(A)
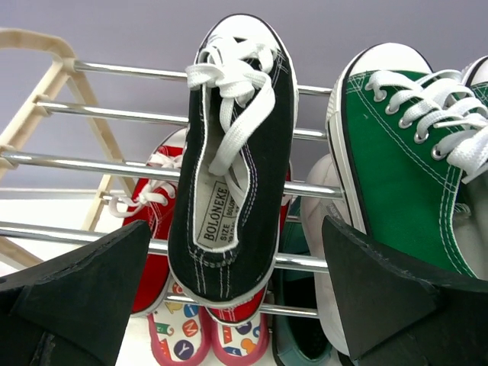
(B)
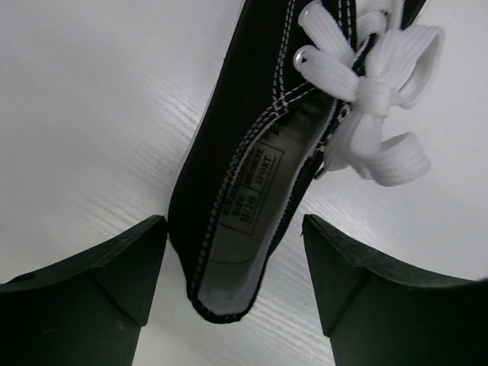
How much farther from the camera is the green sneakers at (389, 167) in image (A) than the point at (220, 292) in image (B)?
69 mm.
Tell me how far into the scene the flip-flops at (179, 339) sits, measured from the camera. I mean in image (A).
417 mm.
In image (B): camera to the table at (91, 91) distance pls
165 mm.
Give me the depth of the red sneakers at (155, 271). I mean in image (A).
296 mm.
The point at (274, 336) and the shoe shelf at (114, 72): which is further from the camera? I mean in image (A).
The point at (274, 336).
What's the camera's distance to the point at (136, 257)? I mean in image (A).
130 mm.
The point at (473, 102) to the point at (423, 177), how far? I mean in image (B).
57 mm.
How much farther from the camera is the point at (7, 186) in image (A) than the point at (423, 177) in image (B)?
411 mm.
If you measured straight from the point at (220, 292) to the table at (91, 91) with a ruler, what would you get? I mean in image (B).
131 mm.
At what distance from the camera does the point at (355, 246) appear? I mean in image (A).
105 mm.
